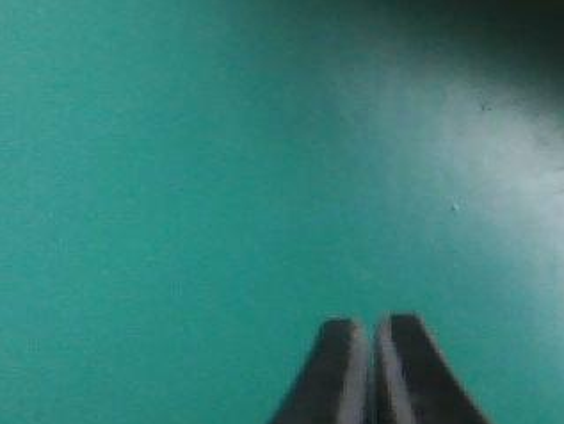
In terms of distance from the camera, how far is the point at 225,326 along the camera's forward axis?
0.191 m

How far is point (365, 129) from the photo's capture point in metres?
0.183

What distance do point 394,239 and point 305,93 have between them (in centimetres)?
3.7

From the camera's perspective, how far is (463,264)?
0.177 meters

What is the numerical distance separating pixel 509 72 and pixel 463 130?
0.050 ft

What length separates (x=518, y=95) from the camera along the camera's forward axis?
0.575 ft

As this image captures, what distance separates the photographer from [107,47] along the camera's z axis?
7.84 inches

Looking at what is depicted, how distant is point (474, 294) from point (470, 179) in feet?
0.077

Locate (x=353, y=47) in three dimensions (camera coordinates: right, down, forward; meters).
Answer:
(0.015, -0.035, 0.184)

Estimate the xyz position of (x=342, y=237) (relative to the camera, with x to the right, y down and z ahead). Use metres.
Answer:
(0.013, 0.005, 0.184)

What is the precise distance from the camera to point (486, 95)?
17.7 cm

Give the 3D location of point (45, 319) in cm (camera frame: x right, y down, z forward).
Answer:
(-5.1, 2.3, 20.1)

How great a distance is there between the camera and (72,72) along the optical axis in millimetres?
201

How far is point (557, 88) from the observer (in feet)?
0.568

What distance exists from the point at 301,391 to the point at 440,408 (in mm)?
15

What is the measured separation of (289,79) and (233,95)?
1.3 cm

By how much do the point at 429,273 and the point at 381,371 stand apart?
0.081m

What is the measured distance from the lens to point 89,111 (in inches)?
7.87
